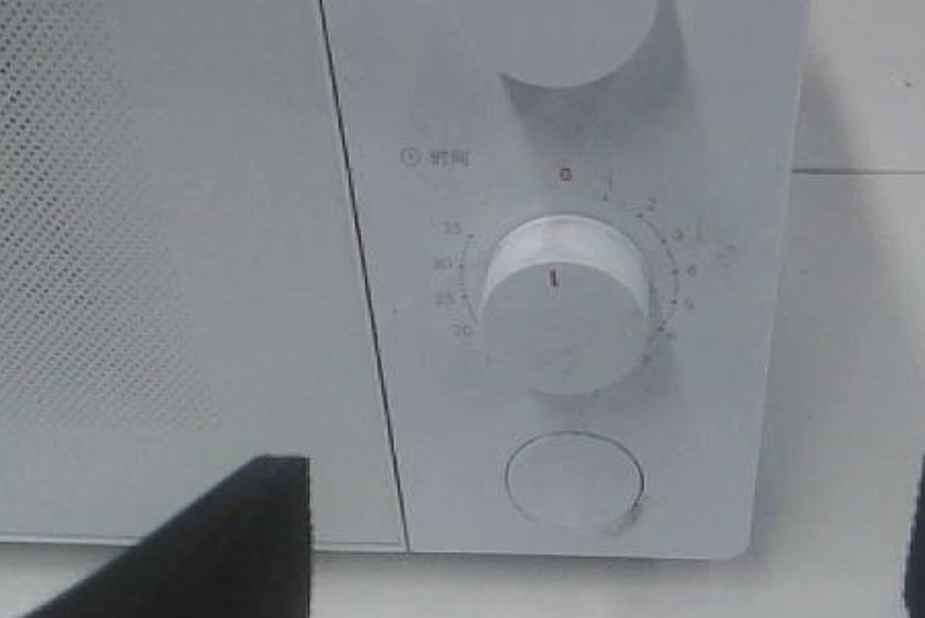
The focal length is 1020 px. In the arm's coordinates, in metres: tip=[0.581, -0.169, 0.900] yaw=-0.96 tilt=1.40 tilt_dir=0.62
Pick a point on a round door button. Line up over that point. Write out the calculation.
Round door button: pixel (573, 477)
Going straight down, the gripper lands: below the image
Offset right in the image ≈ -0.009 m
Offset up in the image ≈ 0.109 m
Image right, in the arm's axes = (cos(yaw), sin(yaw)) = (cos(-0.96), sin(-0.96)) = (0.574, -0.819)
Image up, in the arm's axes = (-sin(yaw), cos(yaw)) = (0.819, 0.574)
Move = offset right * image right + offset up * image up = -0.009 * (0.574, -0.819) + 0.109 * (0.819, 0.574) = (0.084, 0.070) m
Target = tip + move = (0.581, -0.169) + (0.084, 0.070) = (0.665, -0.099) m
Length of the move = sqrt(0.084^2 + 0.070^2) = 0.109 m
Lined up before the move (within 0.02 m)? 0.109 >= 0.02, so no
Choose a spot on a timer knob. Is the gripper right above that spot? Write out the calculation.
Timer knob: pixel (565, 302)
Going straight down, the gripper lands: below the image
Offset right in the image ≈ -0.009 m
Offset up in the image ≈ 0.094 m
Image right, in the arm's axes = (cos(yaw), sin(yaw)) = (cos(-0.96), sin(-0.96)) = (0.574, -0.819)
Image up, in the arm's axes = (-sin(yaw), cos(yaw)) = (0.819, 0.574)
Move = offset right * image right + offset up * image up = -0.009 * (0.574, -0.819) + 0.094 * (0.819, 0.574) = (0.072, 0.061) m
Target = tip + move = (0.581, -0.169) + (0.072, 0.061) = (0.653, -0.108) m
Length of the move = sqrt(0.072^2 + 0.061^2) = 0.094 m
Lined up (within 0.02 m)? 0.094 >= 0.02, so no
